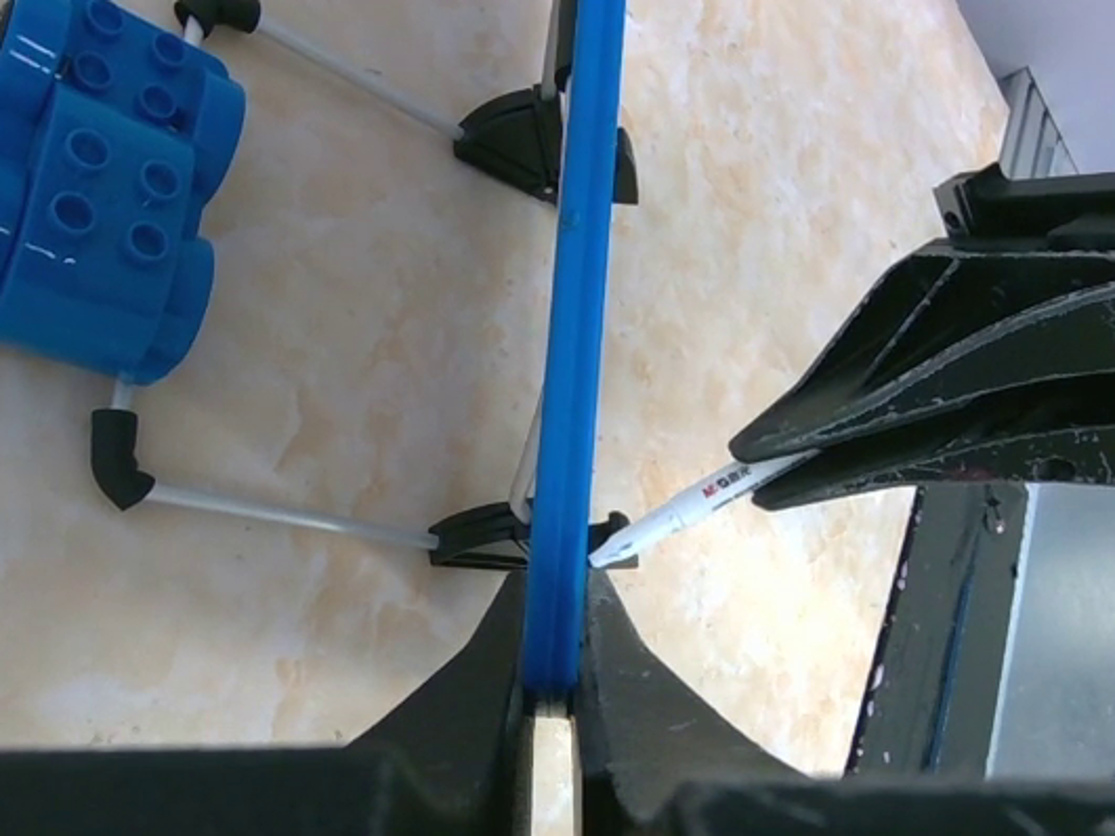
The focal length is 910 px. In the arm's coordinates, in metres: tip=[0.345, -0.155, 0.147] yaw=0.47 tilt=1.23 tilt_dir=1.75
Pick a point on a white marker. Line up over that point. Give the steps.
White marker: pixel (742, 475)
Going straight down, the gripper lands at: (250, 641)
Gap right in the image ≈ 0.107 m
Gap up in the image ≈ 0.048 m
Image right, in the arm's axes = (cos(yaw), sin(yaw)) = (cos(0.47), sin(0.47)) = (0.892, 0.453)
Image up, in the arm's axes = (-sin(yaw), cos(yaw)) = (-0.453, 0.892)
Move = gap right · image right + gap up · image up = 0.107 · (0.892, 0.453) + 0.048 · (-0.453, 0.892) = (0.074, 0.091) m
Goal = tip + move = (0.345, -0.155) + (0.074, 0.091) = (0.419, -0.064) m
Length of the move = √(0.074² + 0.091²) = 0.117 m
Lined up before moving (within 0.02 m)? 0.117 ≥ 0.02, so no
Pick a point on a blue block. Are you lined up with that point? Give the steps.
Blue block: pixel (74, 259)
Going straight down, the gripper lands at: (250, 641)
Gap right in the image ≈ -0.063 m
Gap up in the image ≈ 0.079 m
Image right, in the arm's axes = (cos(yaw), sin(yaw)) = (cos(0.47), sin(0.47)) = (0.892, 0.453)
Image up, in the arm's axes = (-sin(yaw), cos(yaw)) = (-0.453, 0.892)
Move = gap right · image right + gap up · image up = -0.063 · (0.892, 0.453) + 0.079 · (-0.453, 0.892) = (-0.092, 0.042) m
Goal = tip + move = (0.345, -0.155) + (-0.092, 0.042) = (0.253, -0.113) m
Length of the move = √((-0.092)² + 0.042²) = 0.101 m
Lined up (within 0.02 m)? 0.101 ≥ 0.02, so no
